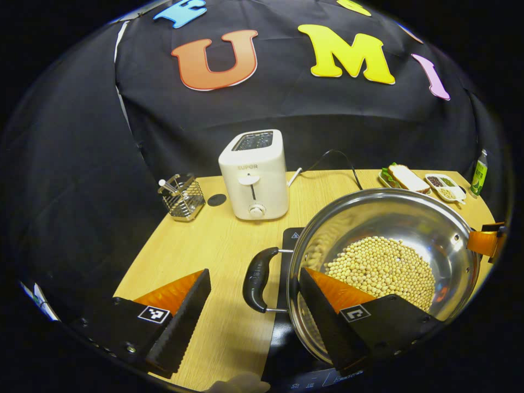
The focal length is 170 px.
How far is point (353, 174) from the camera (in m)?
0.475
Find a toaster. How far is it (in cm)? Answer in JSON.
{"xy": [250, 160], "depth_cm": 27.7}
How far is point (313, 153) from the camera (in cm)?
55.6
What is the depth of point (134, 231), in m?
0.557
